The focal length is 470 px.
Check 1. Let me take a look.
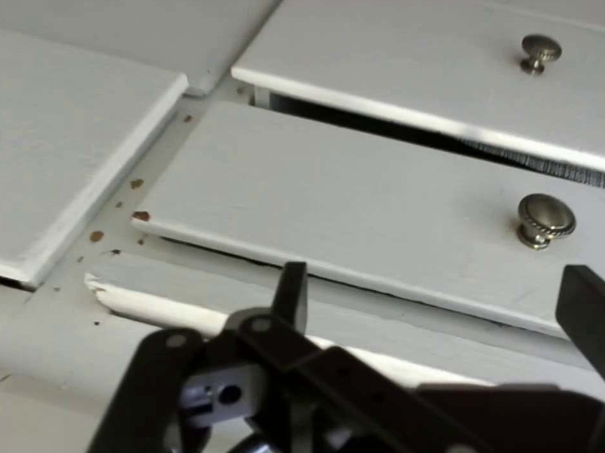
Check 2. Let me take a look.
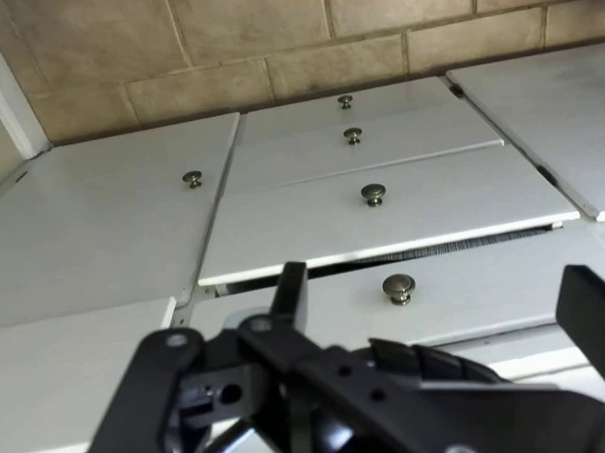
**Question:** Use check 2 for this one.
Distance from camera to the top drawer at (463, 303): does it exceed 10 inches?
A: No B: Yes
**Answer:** B

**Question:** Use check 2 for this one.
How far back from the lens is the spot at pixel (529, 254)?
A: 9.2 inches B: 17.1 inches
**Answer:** B

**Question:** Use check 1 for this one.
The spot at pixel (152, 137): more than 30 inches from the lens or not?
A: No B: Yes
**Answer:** A

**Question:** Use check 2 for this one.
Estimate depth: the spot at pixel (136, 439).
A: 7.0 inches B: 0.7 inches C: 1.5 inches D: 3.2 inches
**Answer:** D

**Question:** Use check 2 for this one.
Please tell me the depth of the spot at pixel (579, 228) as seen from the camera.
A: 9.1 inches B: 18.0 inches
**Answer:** B

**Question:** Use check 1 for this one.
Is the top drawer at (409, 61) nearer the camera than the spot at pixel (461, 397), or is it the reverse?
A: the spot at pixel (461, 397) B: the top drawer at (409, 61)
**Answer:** A

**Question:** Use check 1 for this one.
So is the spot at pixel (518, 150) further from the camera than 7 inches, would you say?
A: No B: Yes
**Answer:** B

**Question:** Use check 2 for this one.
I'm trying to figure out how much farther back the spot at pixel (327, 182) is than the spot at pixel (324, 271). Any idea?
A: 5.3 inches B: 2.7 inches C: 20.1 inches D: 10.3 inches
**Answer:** A

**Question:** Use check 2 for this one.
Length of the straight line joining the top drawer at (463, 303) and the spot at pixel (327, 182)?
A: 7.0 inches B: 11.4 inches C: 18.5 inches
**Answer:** B

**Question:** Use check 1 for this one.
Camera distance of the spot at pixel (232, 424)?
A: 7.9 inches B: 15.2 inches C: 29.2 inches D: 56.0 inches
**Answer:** A

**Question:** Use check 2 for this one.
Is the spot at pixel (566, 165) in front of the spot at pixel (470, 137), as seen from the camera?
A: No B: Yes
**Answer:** B

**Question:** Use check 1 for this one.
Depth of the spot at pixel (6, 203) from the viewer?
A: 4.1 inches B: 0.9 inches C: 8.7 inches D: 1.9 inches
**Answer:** C

